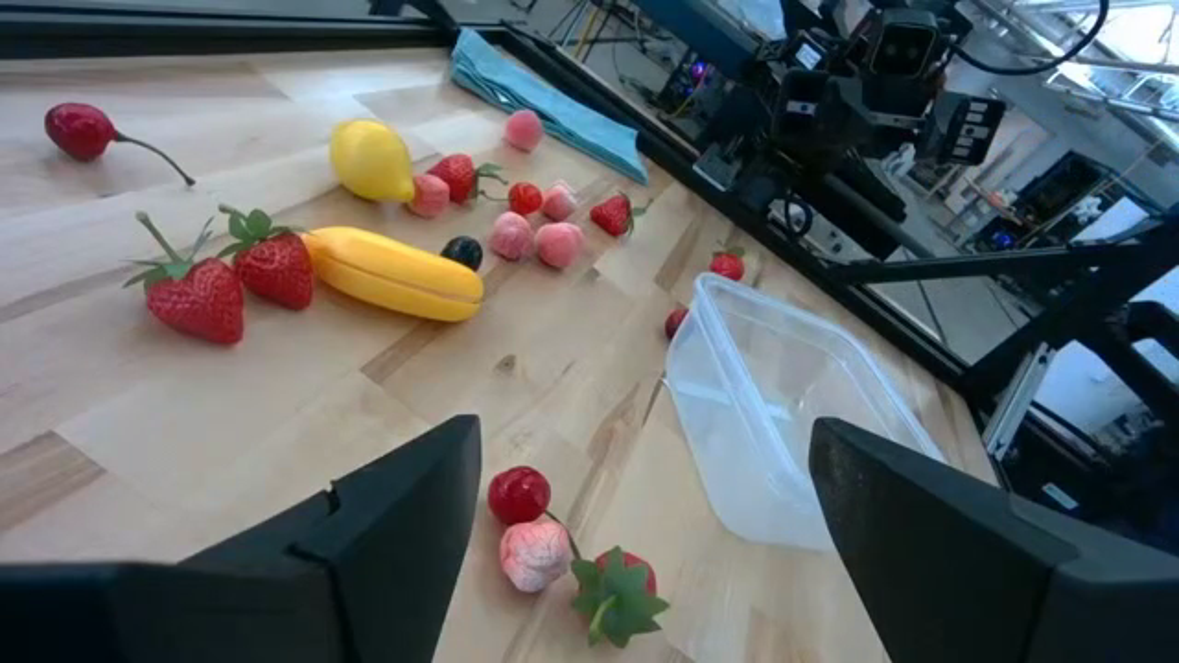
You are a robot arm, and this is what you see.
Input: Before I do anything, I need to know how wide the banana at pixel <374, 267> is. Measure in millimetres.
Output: ~37 mm
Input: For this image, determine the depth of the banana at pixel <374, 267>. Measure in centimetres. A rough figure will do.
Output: ~33 cm
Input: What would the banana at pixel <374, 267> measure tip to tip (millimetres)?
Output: ~103 mm
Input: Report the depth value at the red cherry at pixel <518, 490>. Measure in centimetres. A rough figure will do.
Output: ~29 cm
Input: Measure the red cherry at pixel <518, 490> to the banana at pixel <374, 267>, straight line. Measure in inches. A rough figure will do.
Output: ~6 in
